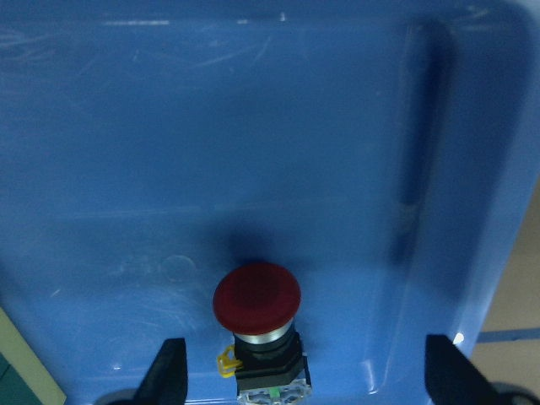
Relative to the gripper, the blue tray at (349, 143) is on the right.
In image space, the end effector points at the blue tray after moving up.
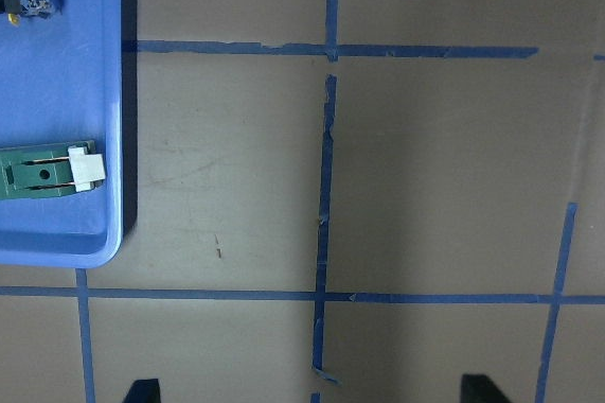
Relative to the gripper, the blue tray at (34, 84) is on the left.
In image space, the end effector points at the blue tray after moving up.
